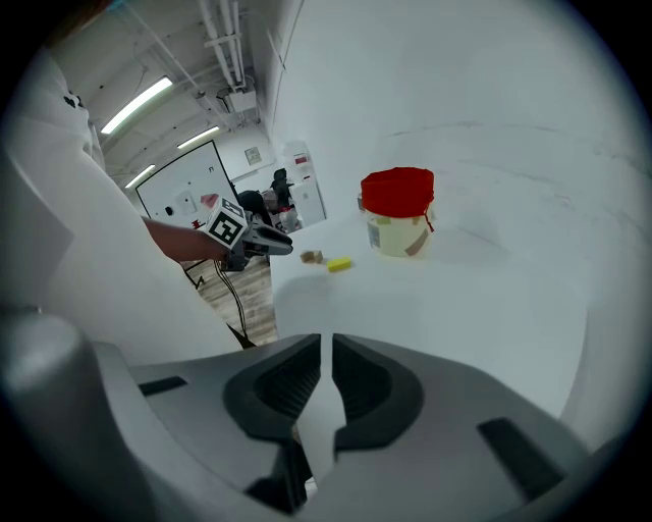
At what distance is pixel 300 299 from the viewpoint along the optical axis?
0.356 meters

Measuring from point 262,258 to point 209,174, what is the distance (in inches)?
52.56

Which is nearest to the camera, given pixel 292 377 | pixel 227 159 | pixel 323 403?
pixel 292 377

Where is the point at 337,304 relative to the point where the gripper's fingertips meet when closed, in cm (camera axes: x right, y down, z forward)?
(3.5, 4.1, 20.9)

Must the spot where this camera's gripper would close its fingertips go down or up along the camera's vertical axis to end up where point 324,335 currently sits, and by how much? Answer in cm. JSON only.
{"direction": "down", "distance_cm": 8.6}

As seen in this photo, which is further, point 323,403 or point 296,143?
point 296,143

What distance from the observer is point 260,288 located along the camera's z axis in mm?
1663

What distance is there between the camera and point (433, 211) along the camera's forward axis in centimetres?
47.2

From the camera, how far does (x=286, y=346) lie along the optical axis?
0.084 m

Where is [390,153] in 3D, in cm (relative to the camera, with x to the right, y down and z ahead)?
(27.3, -43.9, 53.0)

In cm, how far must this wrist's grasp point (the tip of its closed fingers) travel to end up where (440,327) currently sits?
23.2

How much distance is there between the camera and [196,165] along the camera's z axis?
1318 millimetres

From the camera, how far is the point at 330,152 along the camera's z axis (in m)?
1.017

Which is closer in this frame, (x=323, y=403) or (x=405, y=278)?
(x=323, y=403)

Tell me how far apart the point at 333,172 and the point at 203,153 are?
5.216 feet

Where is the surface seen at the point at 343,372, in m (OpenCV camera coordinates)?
(0.013, 0.076, 0.090)

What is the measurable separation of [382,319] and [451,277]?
0.182m

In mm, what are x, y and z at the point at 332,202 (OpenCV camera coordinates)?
(80, -550, 1414)

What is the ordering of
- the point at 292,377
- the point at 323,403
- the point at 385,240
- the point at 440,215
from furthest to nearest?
the point at 440,215 > the point at 385,240 > the point at 323,403 > the point at 292,377

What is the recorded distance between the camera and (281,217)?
230.6 cm

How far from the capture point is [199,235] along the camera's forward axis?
0.292 meters

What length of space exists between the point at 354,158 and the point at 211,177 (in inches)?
66.88

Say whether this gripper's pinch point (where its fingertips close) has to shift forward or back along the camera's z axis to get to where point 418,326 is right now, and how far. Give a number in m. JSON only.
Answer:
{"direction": "forward", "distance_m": 0.118}

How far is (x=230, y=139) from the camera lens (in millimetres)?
3458

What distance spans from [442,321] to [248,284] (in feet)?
6.365

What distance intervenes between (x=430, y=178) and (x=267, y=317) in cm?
144.3

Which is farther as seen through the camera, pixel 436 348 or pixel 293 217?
pixel 293 217
